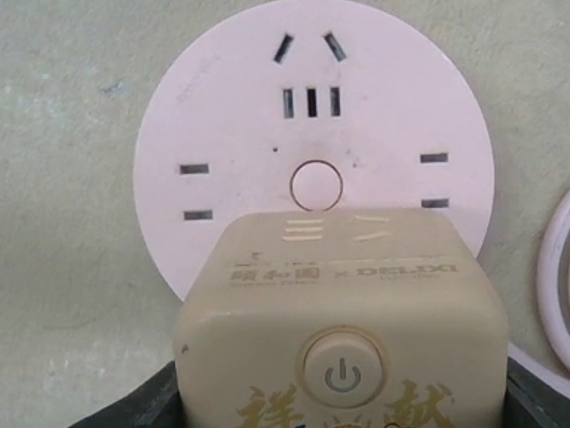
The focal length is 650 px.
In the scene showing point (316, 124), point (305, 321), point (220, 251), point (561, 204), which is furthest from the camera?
point (561, 204)

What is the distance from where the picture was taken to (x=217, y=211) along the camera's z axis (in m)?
0.19

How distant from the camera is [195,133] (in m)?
0.18

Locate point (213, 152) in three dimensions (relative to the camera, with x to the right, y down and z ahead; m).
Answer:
(-0.019, -0.017, 0.184)

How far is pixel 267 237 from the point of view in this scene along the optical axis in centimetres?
14.1

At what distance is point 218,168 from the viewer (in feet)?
0.61

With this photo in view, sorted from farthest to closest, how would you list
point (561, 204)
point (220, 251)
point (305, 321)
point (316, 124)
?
point (561, 204)
point (316, 124)
point (220, 251)
point (305, 321)

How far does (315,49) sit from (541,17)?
0.253 feet

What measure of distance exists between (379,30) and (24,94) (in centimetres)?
11.1

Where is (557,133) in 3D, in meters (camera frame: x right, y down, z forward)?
(0.088, -0.026, 0.203)

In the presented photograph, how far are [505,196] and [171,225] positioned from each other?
4.17 inches

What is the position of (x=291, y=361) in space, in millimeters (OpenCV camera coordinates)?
(1, 24, 104)

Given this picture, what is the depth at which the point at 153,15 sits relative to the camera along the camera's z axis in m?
0.20

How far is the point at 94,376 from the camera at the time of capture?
219 mm

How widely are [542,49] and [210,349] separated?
0.15m

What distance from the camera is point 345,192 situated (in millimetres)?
183

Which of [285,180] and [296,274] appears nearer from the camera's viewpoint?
[296,274]

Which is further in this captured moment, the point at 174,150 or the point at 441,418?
the point at 174,150

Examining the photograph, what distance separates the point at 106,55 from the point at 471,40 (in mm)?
113

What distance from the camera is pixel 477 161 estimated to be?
18.5cm

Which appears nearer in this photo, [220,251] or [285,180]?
[220,251]

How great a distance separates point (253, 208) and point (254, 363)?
84mm

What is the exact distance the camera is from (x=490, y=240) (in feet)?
0.68
